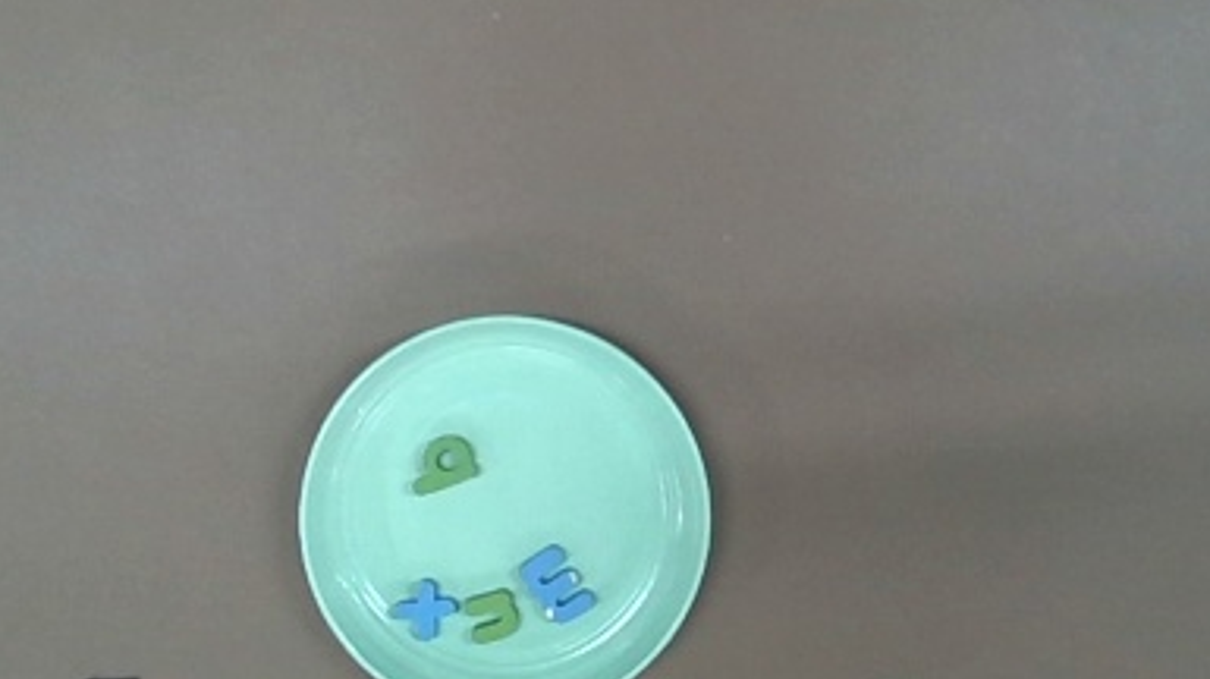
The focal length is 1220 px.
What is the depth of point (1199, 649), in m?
0.634
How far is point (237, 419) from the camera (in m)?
0.616
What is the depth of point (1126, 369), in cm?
62.9
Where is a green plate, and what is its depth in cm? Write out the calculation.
Position in the image: (504, 498)
Endpoints: (303, 520), (708, 520)
Size in pixels = 708 - 303 = 405 px
Physical size ≈ 19.9 cm
Distance from the camera = focal length * physical size / size in pixels = 1220 * 19.9 / 405 = 59.9 cm
